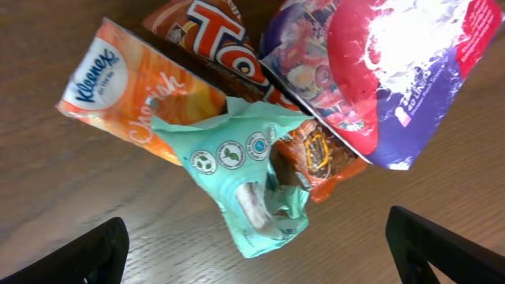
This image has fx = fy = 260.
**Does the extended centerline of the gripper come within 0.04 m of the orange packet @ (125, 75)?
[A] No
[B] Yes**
A

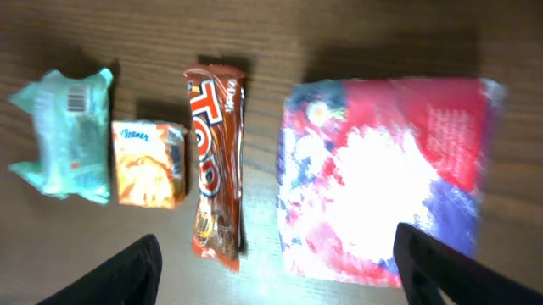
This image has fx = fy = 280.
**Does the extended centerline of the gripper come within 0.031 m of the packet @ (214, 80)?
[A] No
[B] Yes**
A

